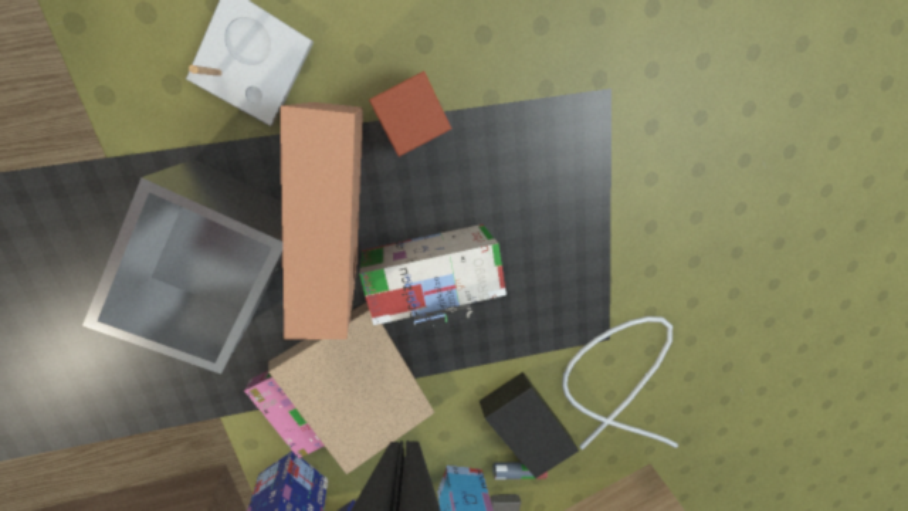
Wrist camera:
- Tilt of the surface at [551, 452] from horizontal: 0 deg
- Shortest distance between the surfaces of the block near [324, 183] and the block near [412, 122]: 0.4 inches
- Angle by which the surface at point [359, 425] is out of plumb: 75 deg
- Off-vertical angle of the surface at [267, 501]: 0 deg
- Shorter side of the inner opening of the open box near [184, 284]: 3.3 inches
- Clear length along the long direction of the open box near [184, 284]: 4.2 inches
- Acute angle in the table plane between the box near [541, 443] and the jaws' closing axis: 57 deg
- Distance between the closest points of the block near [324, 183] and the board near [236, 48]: 0.8 inches
